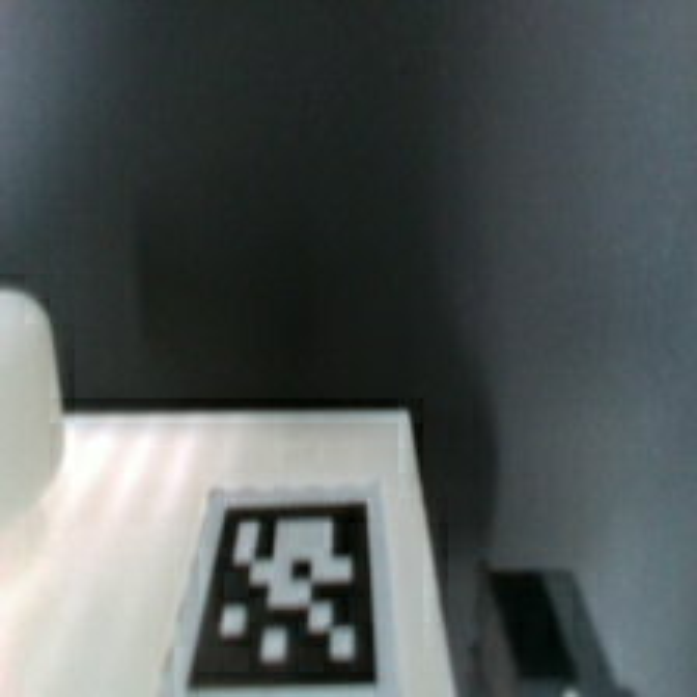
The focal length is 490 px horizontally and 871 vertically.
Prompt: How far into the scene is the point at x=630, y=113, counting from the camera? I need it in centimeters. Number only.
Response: 7.7

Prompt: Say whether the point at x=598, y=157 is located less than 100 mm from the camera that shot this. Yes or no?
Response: yes

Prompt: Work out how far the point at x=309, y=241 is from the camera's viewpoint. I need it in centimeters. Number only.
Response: 8.1

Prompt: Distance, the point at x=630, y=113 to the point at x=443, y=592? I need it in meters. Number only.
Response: 0.057

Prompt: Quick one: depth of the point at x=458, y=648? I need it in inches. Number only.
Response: 3.8

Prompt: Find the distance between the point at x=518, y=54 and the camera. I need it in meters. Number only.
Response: 0.075

